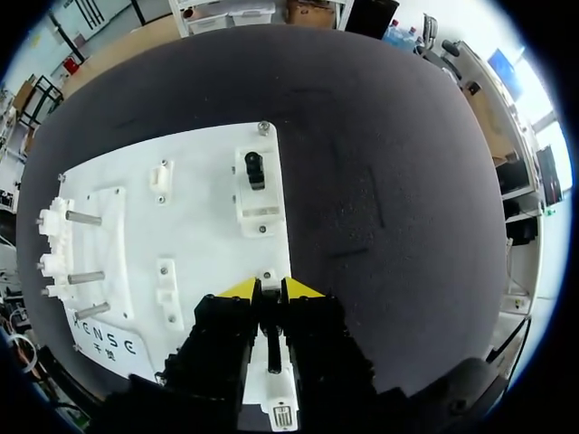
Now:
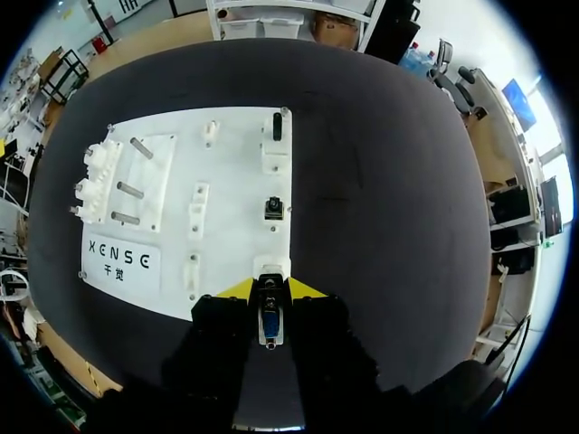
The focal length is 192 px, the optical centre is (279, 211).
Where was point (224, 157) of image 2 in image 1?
[186, 217]
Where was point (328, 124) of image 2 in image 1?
[330, 137]
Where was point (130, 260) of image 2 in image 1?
[115, 344]
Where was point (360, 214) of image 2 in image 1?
[383, 266]
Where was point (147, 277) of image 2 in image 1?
[137, 362]
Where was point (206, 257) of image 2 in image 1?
hidden
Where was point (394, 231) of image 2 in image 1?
[422, 272]
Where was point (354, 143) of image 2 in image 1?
[368, 162]
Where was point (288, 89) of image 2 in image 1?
[266, 92]
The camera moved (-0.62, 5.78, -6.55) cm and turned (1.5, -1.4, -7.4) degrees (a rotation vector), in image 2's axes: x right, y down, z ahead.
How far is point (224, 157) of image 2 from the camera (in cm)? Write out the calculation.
Match in image 1: (186, 217)
Lens distortion: too large to triangulate
Estimated depth ≈ 19.9 cm
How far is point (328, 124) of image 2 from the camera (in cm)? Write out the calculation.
Match in image 1: (330, 137)
Lens distortion: too large to triangulate
Estimated depth ≈ 22.4 cm
